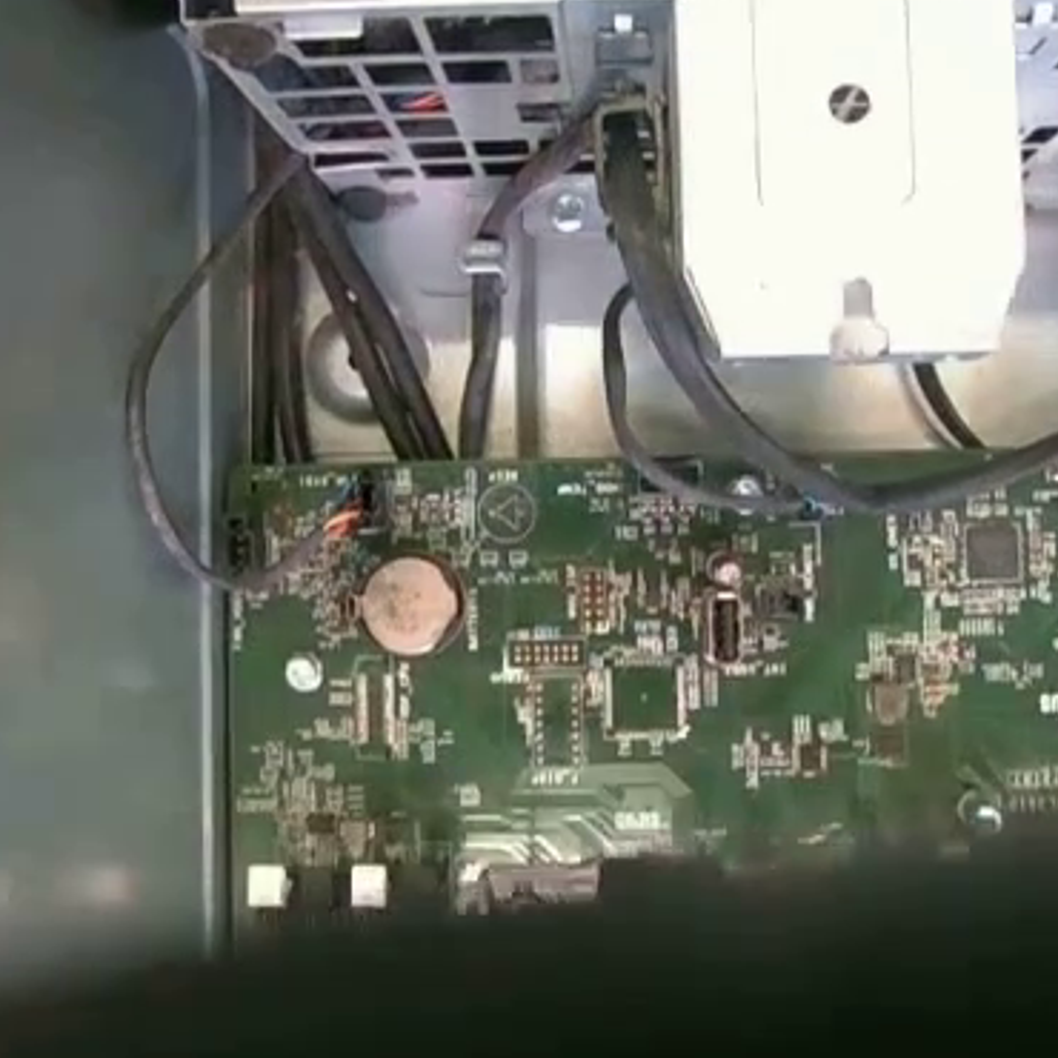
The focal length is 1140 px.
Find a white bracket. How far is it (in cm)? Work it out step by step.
Position in the image: (844, 141)
Endpoints: (667, 70), (1013, 70)
Span in pixels = 1013 − 667 = 346 px
Real span ≈ 4.9 cm
Depth = focal length × real span / span in pixels = 1140 × 4.9 / 346 = 16.1 cm
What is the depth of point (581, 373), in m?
0.255
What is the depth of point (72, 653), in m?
0.174
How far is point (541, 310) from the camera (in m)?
0.257
